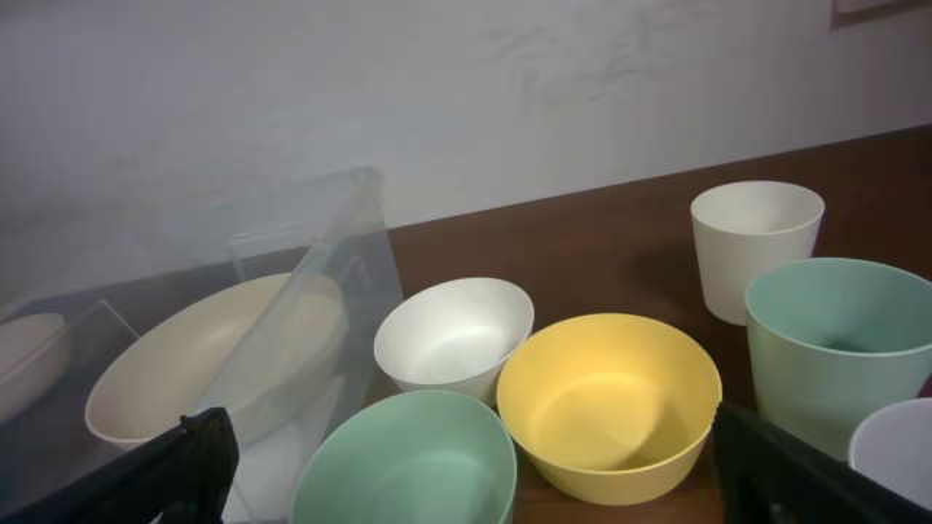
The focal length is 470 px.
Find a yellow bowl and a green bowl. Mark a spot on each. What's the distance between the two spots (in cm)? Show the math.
Yellow bowl: at (609, 383), depth ≈ 31.7 cm
Green bowl: at (412, 466), depth ≈ 29.6 cm
Difference in the image plane ≈ 13.8 cm
Depth difference = 31.7 - 29.6 = 2.1 cm
Straight-line distance = √(difference in the image plane² + depth difference²) = √(13.8² + 2.1²) = 14.0 cm
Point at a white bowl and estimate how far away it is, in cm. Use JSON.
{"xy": [447, 336], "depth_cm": 40.2}
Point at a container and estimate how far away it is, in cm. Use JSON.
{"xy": [839, 310], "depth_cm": 25.5}
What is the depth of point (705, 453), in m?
0.265
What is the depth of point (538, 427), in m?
0.301
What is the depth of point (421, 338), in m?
0.391
